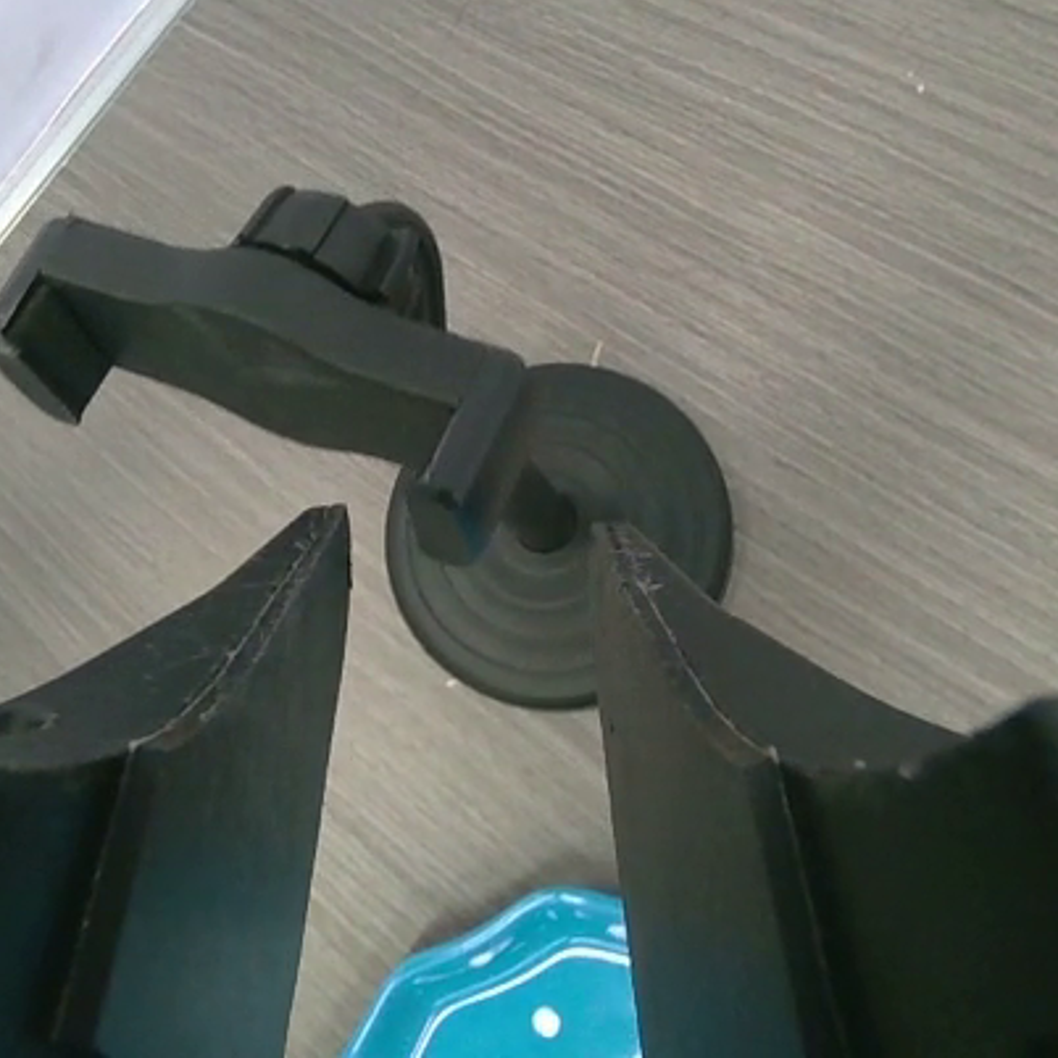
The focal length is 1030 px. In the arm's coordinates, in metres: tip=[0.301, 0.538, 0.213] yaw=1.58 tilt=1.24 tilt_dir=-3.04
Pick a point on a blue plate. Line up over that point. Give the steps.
Blue plate: pixel (535, 985)
Going straight down, the gripper lands at: (463, 549)
Gap right in the image ~ -0.031 m (measured parallel to the ground, though from here the point appears right of the landing spot)
Gap up in the image ~ -0.084 m
Image right, in the arm's axes = (cos(yaw), sin(yaw)) = (cos(1.58), sin(1.58)) = (-0.009, 1.000)
Image up, in the arm's axes = (-sin(yaw), cos(yaw)) = (-1.000, -0.009)
Move = gap right * image right + gap up * image up = -0.031 * (-0.009, 1.000) + (-0.084) * (-1.000, -0.009) = (0.084, -0.030) m
New position = tip + move = (0.301, 0.538) + (0.084, -0.030) = (0.385, 0.508) m
Distance to move = sqrt(0.084**2 + (-0.030)**2) = 0.089 m
Lined up before the move (within 0.02 m)? 0.089 >= 0.02, so no
